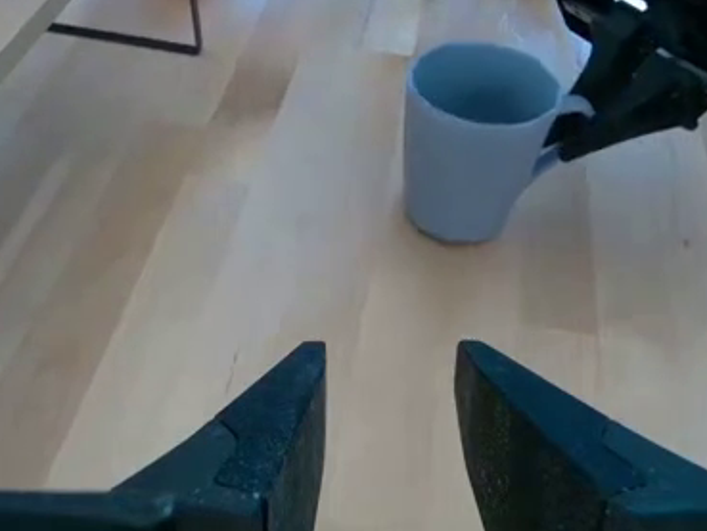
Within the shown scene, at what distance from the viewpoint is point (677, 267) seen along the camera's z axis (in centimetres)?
41.9

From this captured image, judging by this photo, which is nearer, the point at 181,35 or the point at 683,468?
the point at 683,468

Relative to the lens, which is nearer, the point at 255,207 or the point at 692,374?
the point at 692,374

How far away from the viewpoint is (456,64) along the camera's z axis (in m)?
0.383

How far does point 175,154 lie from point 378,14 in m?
0.245

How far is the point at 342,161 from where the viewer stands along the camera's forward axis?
452 millimetres

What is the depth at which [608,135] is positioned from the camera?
1.250ft

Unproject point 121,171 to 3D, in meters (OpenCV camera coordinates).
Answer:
(-0.165, -0.067, 0.432)

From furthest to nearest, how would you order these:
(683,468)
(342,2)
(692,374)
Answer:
(342,2), (692,374), (683,468)

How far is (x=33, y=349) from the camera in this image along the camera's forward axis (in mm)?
349

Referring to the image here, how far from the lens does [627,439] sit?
71mm

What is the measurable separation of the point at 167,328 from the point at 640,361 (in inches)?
11.11

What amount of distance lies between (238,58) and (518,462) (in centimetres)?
49.4

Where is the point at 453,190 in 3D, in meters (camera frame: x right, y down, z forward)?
(0.060, -0.045, 0.376)

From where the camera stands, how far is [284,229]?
0.413 meters

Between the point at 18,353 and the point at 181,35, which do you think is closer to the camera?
the point at 18,353

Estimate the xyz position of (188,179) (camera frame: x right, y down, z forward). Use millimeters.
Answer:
(-117, -61, 433)

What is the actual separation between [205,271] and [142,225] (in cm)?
5.9

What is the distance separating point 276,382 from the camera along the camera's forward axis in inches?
3.40

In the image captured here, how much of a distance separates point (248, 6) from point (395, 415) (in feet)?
1.327

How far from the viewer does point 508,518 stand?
0.270 ft

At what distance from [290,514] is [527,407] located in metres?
0.032

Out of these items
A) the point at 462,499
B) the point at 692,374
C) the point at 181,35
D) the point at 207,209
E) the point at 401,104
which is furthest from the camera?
the point at 181,35
